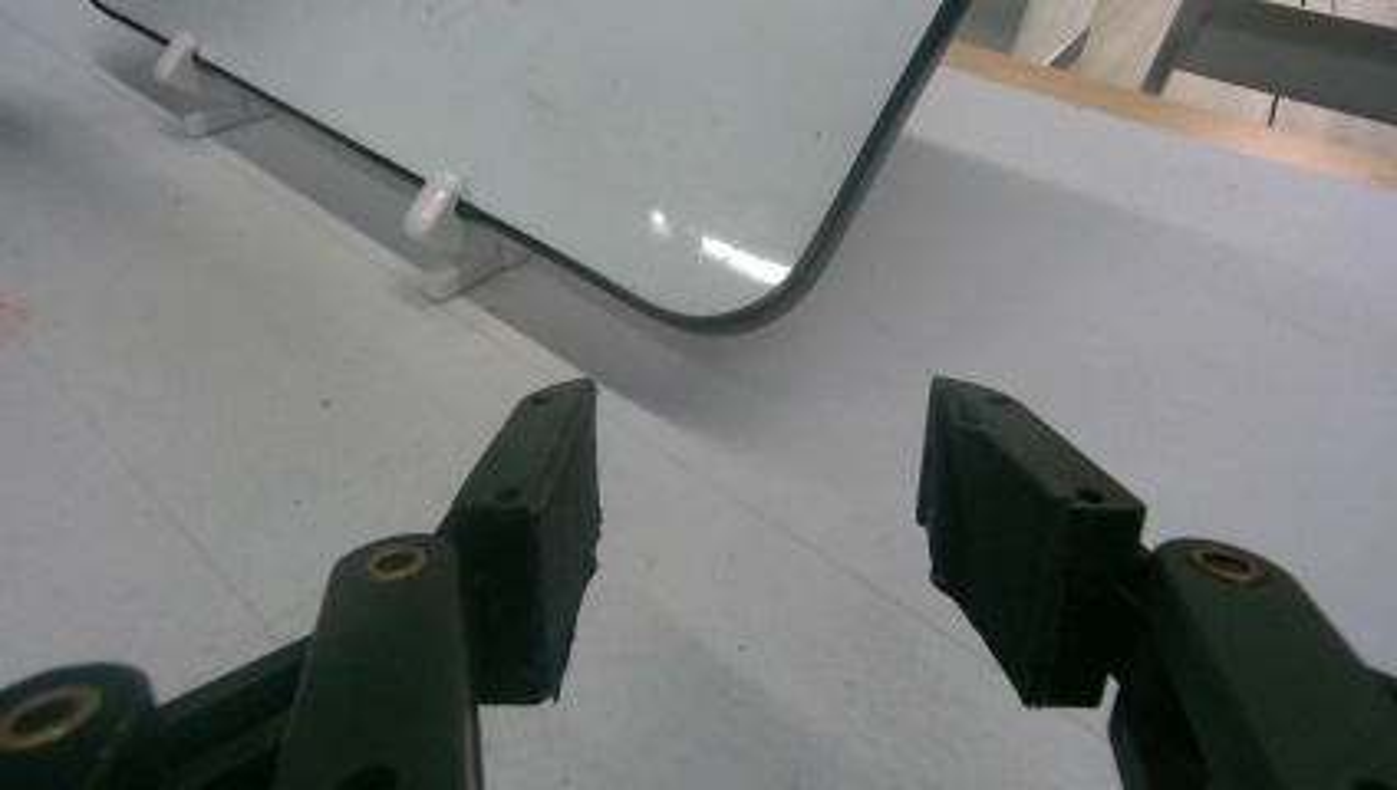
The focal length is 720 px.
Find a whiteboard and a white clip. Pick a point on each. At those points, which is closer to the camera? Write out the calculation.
Whiteboard: at (660, 133), depth ≈ 19.3 cm
White clip: at (482, 251), depth ≈ 23.4 cm
Comparison: 19.3 < 23.4
Closer: whiteboard
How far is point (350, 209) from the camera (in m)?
0.269
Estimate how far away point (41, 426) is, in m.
0.192
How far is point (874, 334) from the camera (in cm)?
22.9
